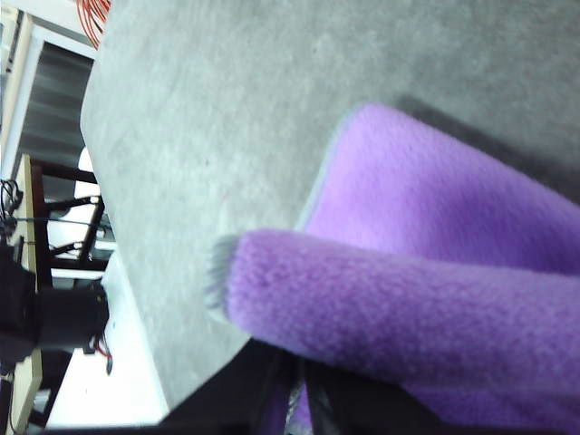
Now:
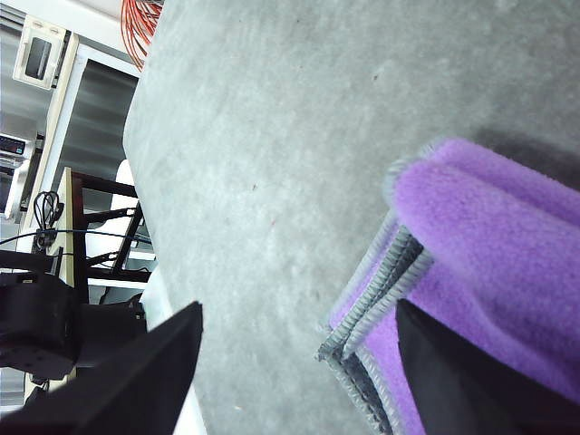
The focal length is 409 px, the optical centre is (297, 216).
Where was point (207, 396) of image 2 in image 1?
[166, 368]
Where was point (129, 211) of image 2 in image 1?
[92, 199]
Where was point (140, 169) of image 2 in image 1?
[98, 151]
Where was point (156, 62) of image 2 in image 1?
[111, 41]
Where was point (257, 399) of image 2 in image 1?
[212, 363]
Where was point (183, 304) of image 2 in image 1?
[142, 282]
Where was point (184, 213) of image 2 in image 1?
[141, 192]
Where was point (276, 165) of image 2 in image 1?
[227, 140]
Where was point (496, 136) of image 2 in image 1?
[414, 102]
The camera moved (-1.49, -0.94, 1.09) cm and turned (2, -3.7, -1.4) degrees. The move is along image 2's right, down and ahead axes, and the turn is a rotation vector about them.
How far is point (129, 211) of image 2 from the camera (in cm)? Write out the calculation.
In image 1: (92, 199)
Lens distortion: small
With the camera's turn undone = (92, 199) rotated by (-2, 3.7, 1.4) degrees = (125, 209)
Shift in x = 125 - 129 = -4 px, too small to triangulate
Depth by eye ≈ 146.1 cm
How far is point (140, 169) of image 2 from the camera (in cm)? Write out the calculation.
In image 1: (98, 151)
Lens distortion: small
With the camera's turn undone = (98, 151) rotated by (-2, 3.7, 1.4) degrees = (132, 163)
Shift in x = 132 - 140 = -8 px, too small to triangulate
Depth by eye ≈ 55.6 cm
